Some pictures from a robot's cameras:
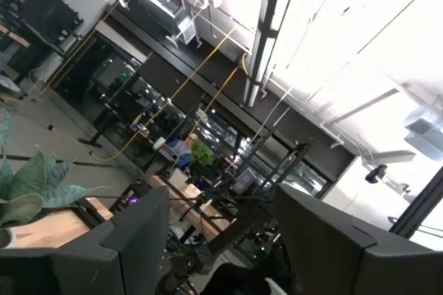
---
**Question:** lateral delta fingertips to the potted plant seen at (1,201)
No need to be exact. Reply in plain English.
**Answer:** For the fingers to line up with the potted plant seen at (1,201), the hand should shift 28 cm left.

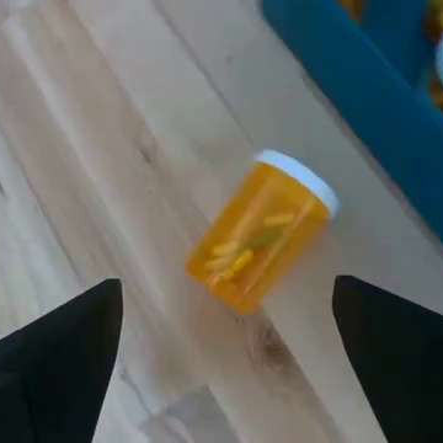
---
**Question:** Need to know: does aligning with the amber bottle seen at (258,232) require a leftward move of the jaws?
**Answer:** no

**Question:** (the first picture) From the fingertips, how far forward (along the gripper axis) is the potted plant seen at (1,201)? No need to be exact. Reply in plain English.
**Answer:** Moving straight along its axis, the tool tip reaches the level of the potted plant seen at (1,201) after 22 cm.

